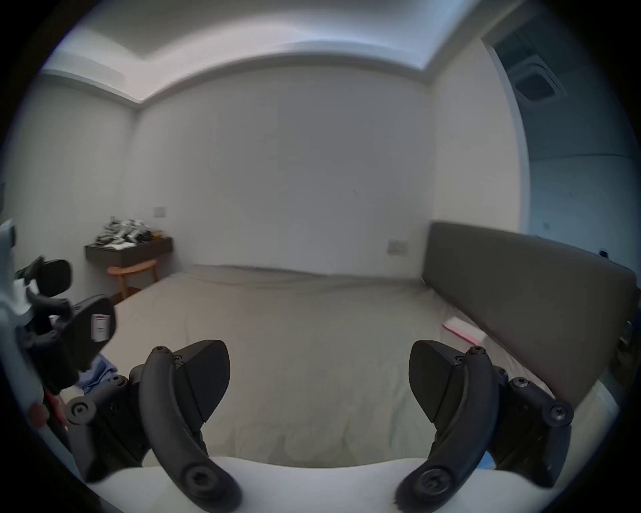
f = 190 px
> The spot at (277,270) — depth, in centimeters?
144.8 centimeters
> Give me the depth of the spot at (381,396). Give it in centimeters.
42.4 centimeters
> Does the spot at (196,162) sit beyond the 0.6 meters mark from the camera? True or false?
true
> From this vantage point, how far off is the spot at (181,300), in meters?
0.855 meters
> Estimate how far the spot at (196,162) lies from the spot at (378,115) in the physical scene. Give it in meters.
1.562 meters
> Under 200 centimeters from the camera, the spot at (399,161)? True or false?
true
